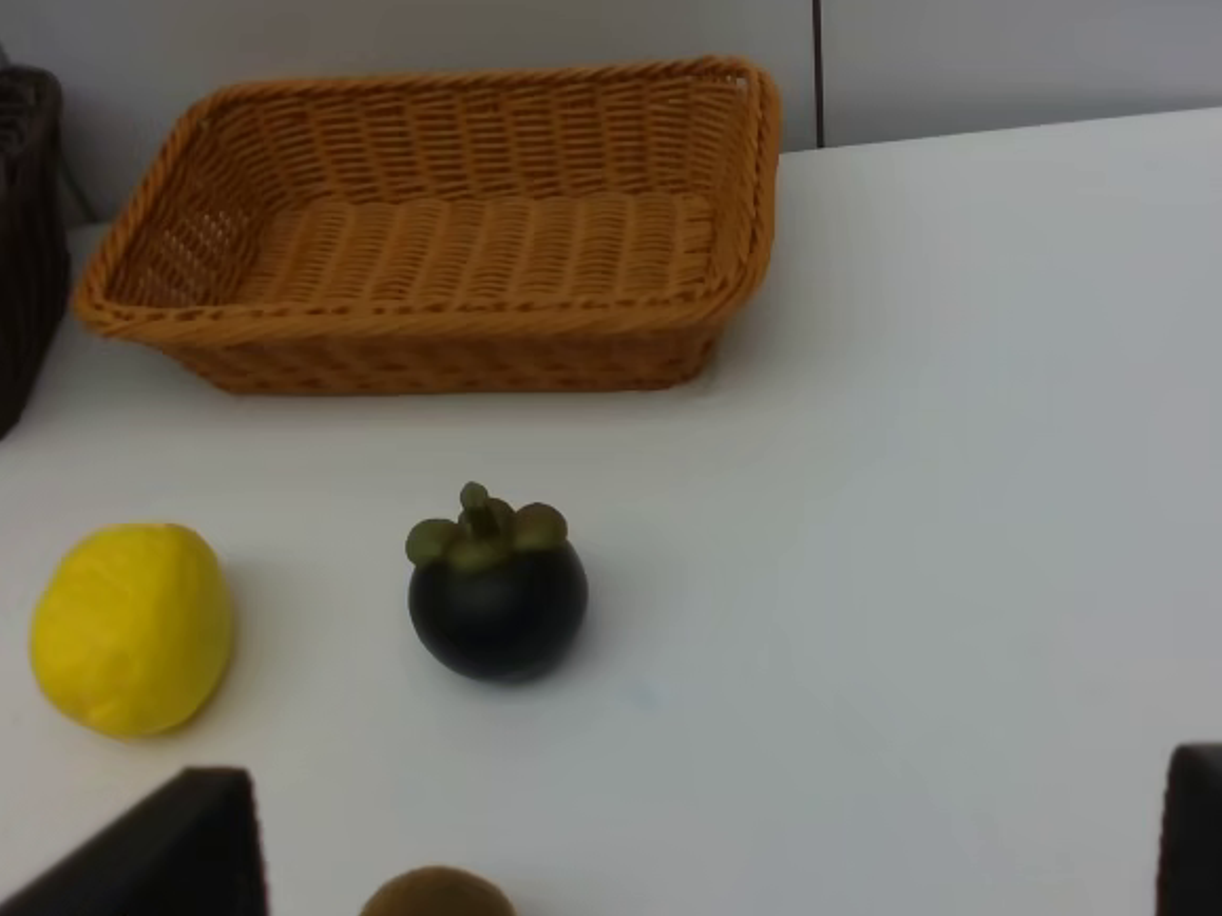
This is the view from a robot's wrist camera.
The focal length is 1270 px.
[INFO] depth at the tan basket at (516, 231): 65 cm
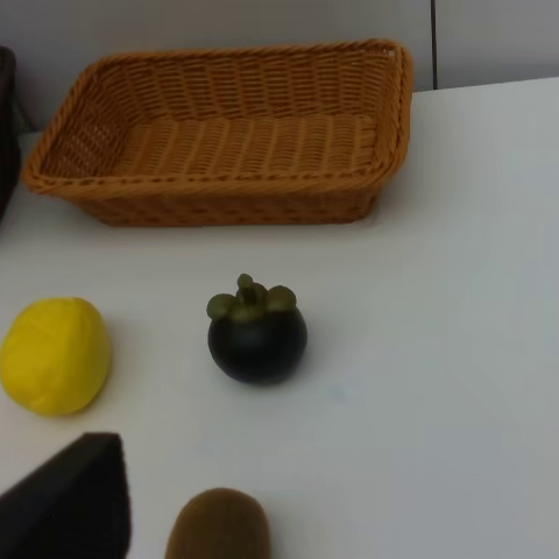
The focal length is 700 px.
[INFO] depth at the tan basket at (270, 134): 65 cm
